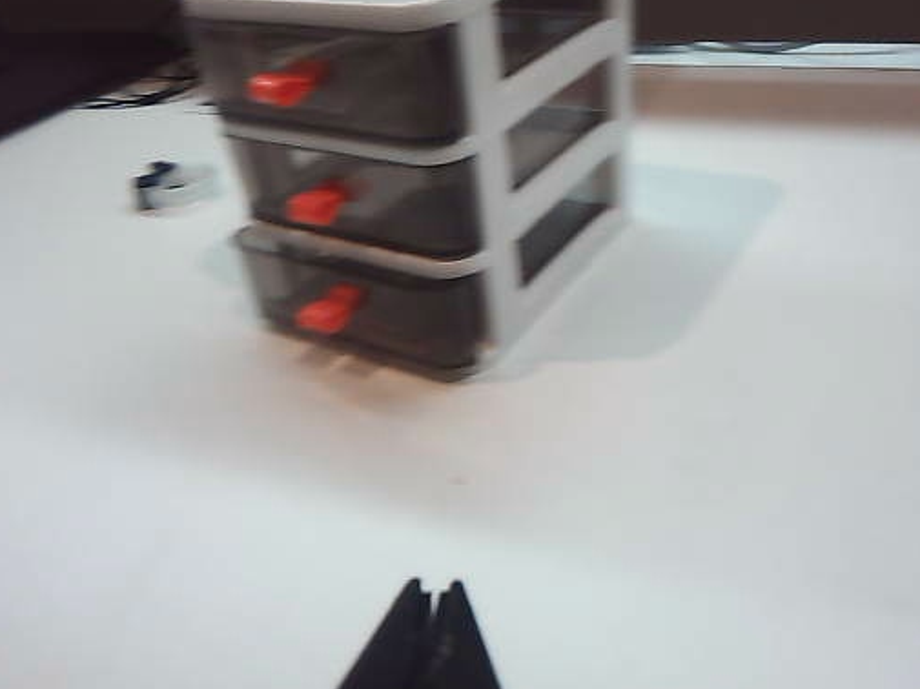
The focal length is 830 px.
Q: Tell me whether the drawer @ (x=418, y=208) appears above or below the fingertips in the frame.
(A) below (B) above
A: (B) above
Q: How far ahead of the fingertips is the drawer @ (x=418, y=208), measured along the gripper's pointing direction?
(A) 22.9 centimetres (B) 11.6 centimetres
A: (A) 22.9 centimetres
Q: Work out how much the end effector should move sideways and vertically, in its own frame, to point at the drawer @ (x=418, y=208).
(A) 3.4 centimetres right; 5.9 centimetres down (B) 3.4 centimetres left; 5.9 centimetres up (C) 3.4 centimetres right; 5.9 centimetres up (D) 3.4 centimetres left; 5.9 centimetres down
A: (D) 3.4 centimetres left; 5.9 centimetres down
